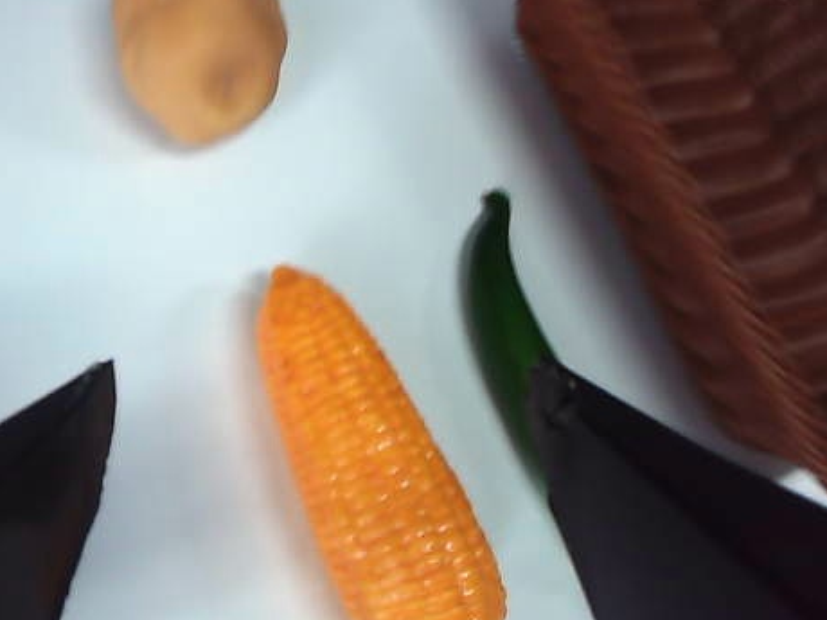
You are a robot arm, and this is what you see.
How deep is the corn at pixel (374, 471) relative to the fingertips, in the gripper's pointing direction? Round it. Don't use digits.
eight centimetres
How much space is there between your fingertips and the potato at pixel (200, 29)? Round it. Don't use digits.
eighteen centimetres
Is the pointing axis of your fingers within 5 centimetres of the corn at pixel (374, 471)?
no
